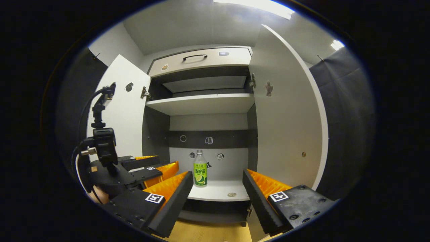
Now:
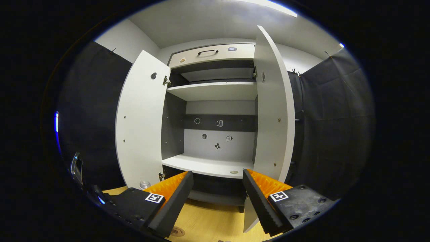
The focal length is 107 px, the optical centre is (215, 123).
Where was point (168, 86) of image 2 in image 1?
[148, 99]
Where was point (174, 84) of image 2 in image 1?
[155, 97]
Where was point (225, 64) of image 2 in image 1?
[214, 71]
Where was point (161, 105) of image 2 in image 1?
[140, 122]
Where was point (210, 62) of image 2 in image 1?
[198, 69]
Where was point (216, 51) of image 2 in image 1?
[205, 56]
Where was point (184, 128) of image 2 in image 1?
[169, 146]
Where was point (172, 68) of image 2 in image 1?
[152, 77]
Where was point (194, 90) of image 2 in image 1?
[179, 103]
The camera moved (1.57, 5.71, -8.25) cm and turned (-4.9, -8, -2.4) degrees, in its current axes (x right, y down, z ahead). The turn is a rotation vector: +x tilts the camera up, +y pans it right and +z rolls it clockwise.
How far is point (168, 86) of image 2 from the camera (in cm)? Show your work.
Same point in image 1: (148, 99)
Lens distortion: too large to triangulate
Estimated depth ~ 53.0 cm
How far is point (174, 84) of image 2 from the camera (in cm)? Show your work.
Same point in image 1: (155, 97)
Lens distortion: too large to triangulate
Estimated depth ~ 58.3 cm
